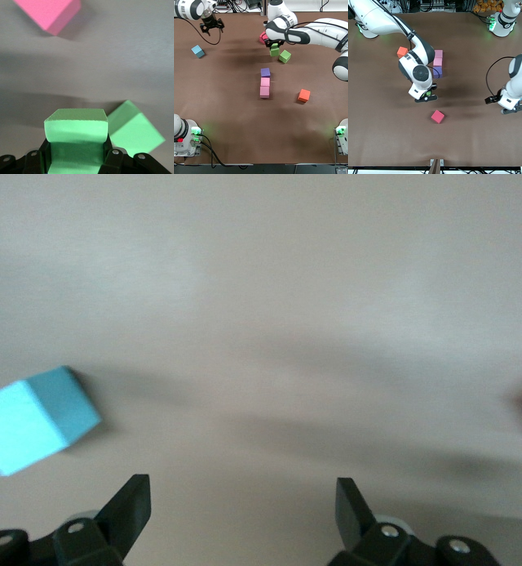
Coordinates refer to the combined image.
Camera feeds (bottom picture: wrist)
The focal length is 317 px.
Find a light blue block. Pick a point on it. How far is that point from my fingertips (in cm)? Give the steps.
Where the fingertips would meet: pixel (243, 493), depth ≈ 16.4 cm
Light blue block: pixel (40, 422), depth ≈ 24.4 cm
Forward = object depth − fingertip depth = 24.4 − 16.4 = 8.0 cm
Right of the fingertips ≈ -16.4 cm
Down from the fingertips ≈ -2.4 cm
Total distance = √(forward² + right² + down²) = √(8.0² + (-16.4)² + (-2.4)²) = 18.4 cm
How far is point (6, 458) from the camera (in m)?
0.25
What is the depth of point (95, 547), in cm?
9.2
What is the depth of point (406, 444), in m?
0.33
